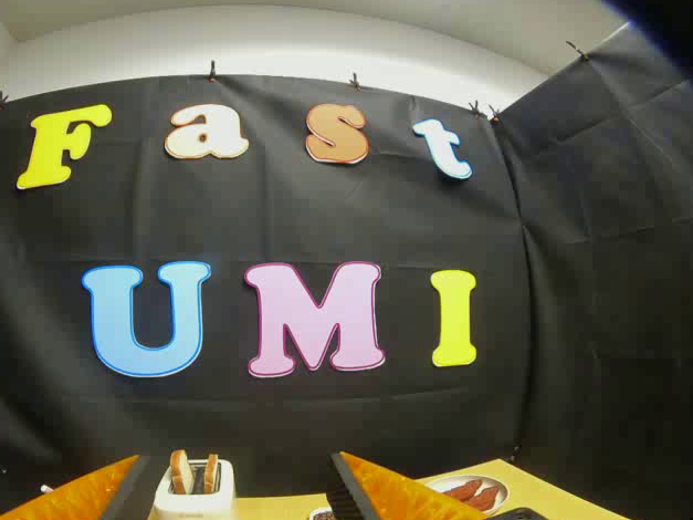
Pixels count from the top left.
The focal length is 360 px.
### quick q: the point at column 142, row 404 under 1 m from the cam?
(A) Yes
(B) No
A

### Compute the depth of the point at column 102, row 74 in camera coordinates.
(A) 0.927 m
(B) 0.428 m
A

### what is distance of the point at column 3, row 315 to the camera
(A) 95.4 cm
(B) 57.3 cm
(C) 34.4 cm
B

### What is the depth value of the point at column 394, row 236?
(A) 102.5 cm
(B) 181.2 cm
A

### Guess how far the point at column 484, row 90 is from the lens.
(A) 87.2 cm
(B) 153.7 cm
B

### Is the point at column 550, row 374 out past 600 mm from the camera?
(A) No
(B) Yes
B

